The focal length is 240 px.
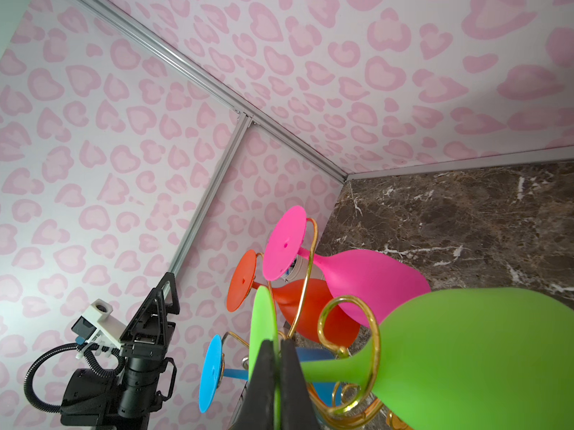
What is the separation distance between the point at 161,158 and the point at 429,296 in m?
0.727

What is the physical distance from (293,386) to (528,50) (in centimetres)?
43.9

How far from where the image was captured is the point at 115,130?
0.633m

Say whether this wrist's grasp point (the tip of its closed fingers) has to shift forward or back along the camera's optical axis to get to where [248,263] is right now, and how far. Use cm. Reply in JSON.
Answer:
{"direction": "forward", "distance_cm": 21.3}

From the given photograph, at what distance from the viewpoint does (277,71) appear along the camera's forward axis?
1.804 ft

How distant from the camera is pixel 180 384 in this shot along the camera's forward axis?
0.752 metres

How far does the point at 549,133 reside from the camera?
392 millimetres

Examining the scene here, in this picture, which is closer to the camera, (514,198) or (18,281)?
(514,198)

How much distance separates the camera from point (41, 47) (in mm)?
561

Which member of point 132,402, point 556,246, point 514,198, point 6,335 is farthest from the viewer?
point 6,335

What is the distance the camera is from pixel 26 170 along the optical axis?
22.42 inches

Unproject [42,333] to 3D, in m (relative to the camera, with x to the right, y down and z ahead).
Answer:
(-0.648, 0.293, 0.603)

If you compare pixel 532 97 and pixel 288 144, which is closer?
pixel 532 97

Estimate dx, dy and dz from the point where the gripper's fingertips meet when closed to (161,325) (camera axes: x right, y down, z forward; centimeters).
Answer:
(-18.6, 10.7, 26.4)

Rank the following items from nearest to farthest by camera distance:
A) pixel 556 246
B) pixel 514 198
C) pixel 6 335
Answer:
pixel 556 246 → pixel 514 198 → pixel 6 335

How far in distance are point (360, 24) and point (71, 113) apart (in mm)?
704

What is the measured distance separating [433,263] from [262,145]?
570mm

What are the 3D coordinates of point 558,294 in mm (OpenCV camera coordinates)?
(341, 93, 321)

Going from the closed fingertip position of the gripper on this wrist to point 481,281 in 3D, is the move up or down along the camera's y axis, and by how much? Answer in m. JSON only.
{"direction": "down", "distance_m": 0.046}

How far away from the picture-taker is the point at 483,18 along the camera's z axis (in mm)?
298

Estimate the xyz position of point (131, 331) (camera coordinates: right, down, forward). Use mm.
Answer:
(-230, 161, 344)

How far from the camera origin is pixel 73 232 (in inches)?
24.18

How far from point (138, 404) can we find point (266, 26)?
2.133 feet

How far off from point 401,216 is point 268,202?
16.20 inches

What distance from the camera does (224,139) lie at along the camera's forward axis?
743 mm

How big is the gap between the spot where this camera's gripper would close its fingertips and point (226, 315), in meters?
0.773
